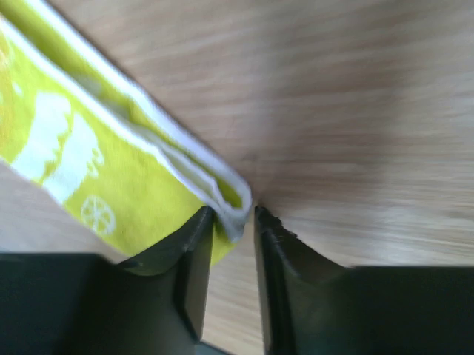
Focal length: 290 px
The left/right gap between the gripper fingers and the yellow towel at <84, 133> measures 0.08m left.
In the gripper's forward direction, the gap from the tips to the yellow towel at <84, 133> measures 0.04m.
